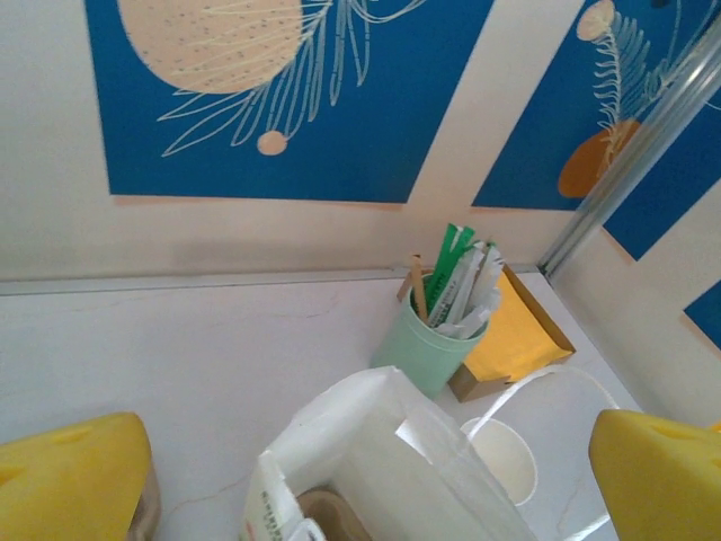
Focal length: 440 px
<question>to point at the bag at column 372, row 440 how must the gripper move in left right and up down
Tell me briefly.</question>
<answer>Just 0.2 inches right and 8.3 inches down.</answer>
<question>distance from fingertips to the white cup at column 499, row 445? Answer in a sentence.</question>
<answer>I'd put it at 17.1 inches.</answer>
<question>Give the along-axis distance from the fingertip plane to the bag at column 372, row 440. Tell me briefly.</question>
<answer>Looks like 7.7 inches.</answer>
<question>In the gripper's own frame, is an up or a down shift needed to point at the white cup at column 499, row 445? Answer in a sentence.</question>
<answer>It's down in the gripper's frame.</answer>
